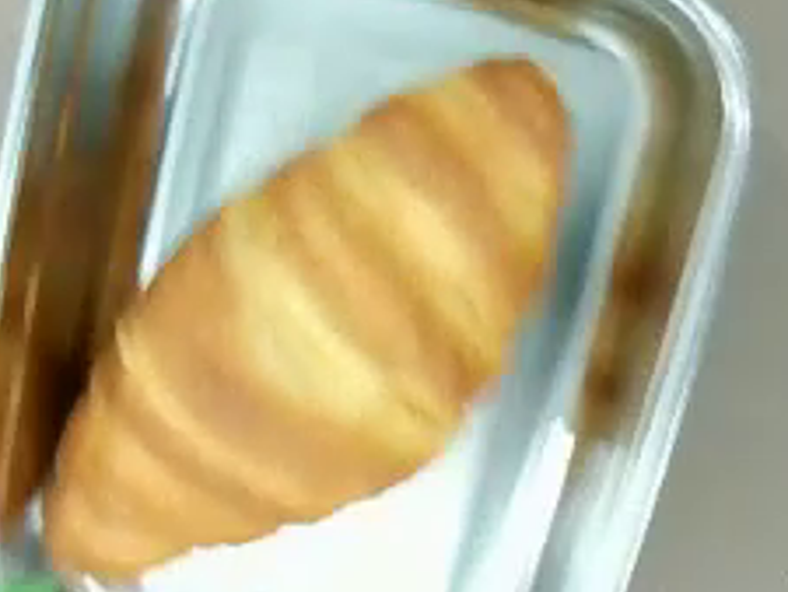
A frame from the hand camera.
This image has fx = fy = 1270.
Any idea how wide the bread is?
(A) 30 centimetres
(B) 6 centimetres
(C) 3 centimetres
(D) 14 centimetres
(B)
